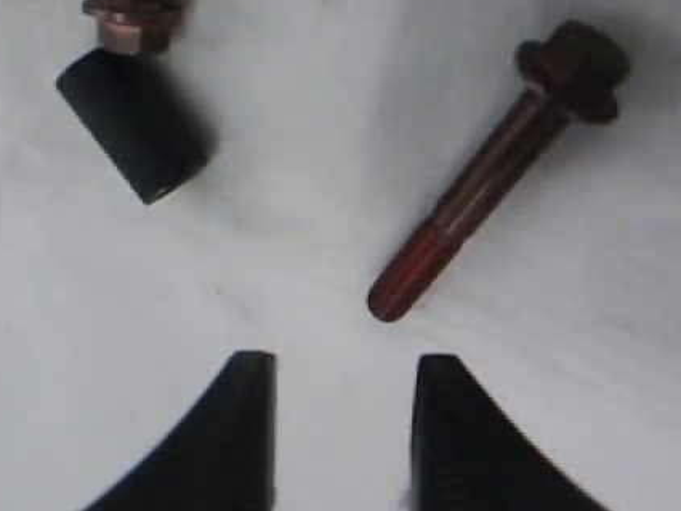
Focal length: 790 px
Of the bolt near (495,175) and the loose sleeve near (135,127), nearest the camera position is the bolt.
Pixel (204,494) lies at roughly 7.9 cm from the camera.
Pixel (641,114) lies at a distance from the bolt near (495,175) of about 2.7 cm.
Measured from the camera, pixel (441,37) is 14.6 cm away.
A straight line from pixel (148,482) to the loose sleeve near (135,127) would be 10.1 cm long.
